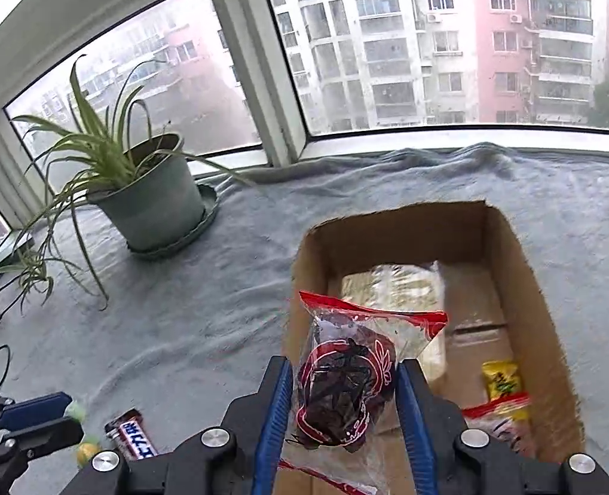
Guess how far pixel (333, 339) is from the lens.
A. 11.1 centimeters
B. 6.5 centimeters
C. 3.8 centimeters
A
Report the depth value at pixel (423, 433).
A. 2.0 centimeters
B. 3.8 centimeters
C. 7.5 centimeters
C
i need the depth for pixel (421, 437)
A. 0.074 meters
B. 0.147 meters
A
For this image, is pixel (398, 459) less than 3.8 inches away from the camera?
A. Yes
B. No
B
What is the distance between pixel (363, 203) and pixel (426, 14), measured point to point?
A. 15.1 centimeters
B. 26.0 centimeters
B
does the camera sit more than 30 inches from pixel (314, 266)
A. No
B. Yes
A
